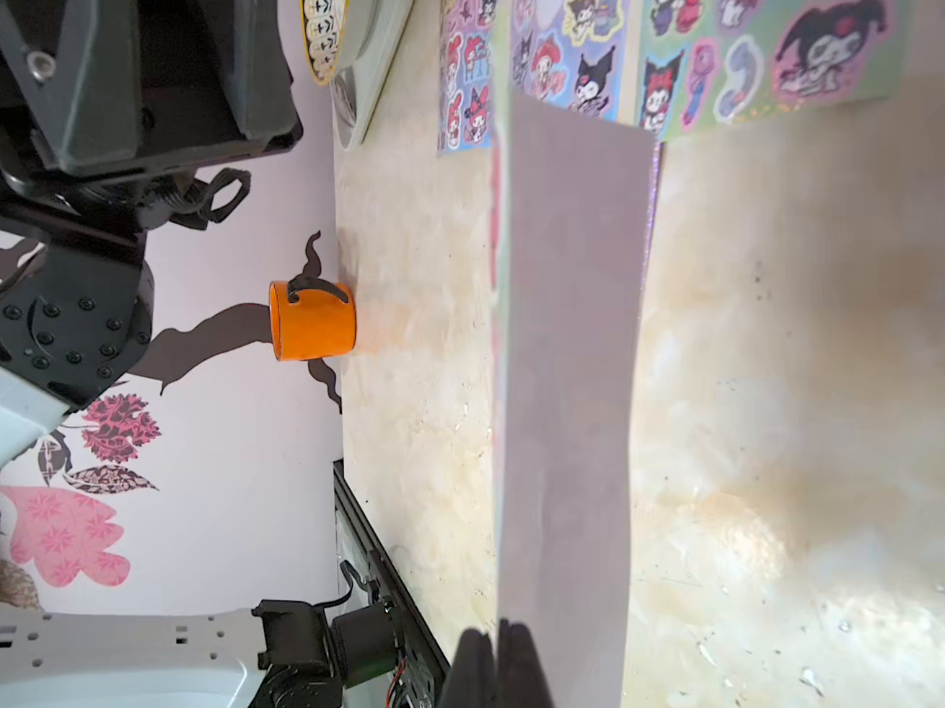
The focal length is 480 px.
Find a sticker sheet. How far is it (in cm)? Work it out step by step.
Position in the image: (765, 38)
Edges: (640, 50), (905, 50)
Apparent span = 905 - 640 = 265 px
Physical span ≈ 8.6 cm
Distance = focal length × physical span / apparent span = 480 × 8.6 / 265 = 15.6 cm
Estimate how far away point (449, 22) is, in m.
0.303
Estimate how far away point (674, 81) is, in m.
0.172
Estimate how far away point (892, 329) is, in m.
0.125
